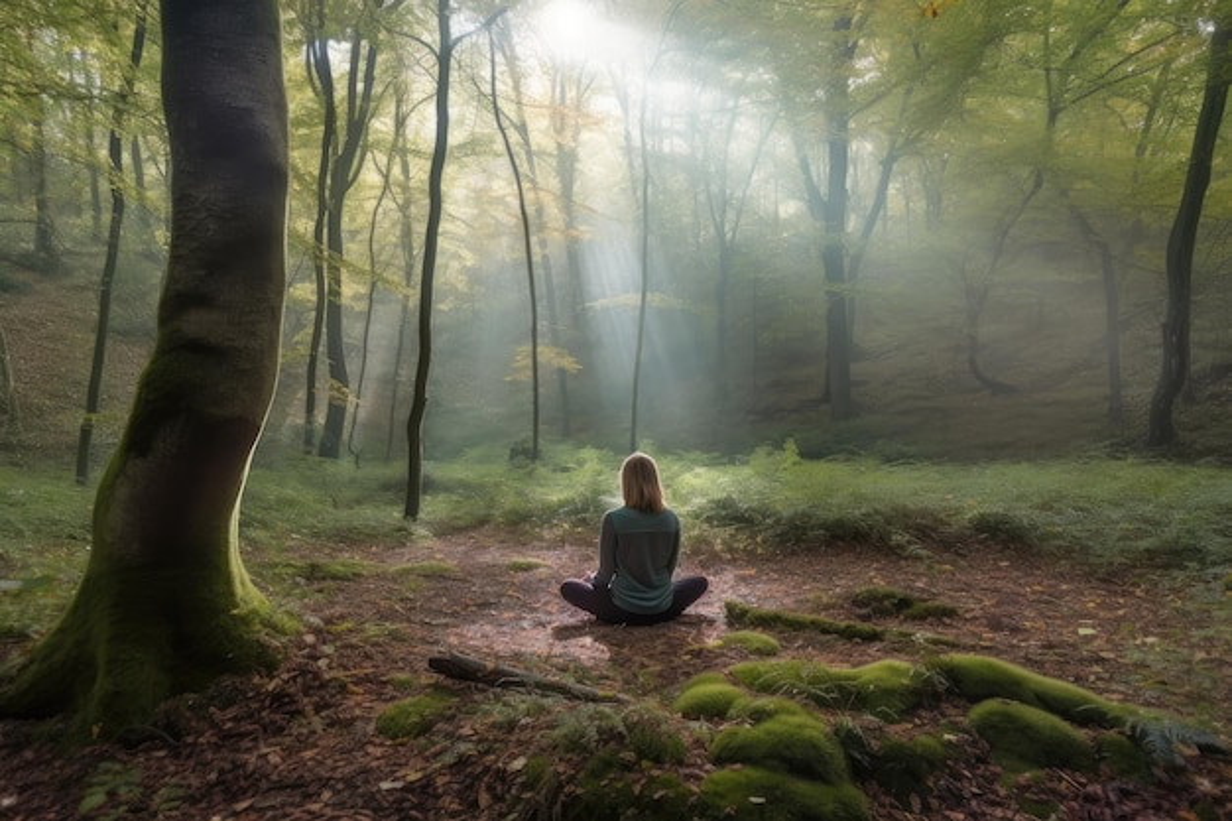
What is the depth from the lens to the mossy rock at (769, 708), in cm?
307.8
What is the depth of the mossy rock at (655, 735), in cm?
271.9
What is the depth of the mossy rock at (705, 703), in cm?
328.3
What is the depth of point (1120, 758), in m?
2.873
